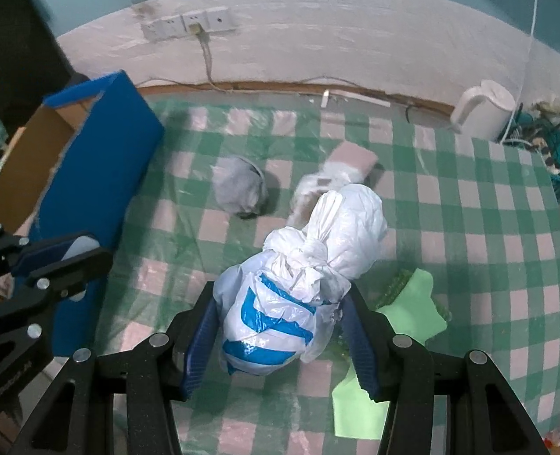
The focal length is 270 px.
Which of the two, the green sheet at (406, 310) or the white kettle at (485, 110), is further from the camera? the white kettle
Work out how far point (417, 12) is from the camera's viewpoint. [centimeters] approximately 47.9 cm
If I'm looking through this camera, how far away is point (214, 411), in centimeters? approximately 20.1 cm
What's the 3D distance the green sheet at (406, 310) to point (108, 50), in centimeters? approximately 121.2 cm
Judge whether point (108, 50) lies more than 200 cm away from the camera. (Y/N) N
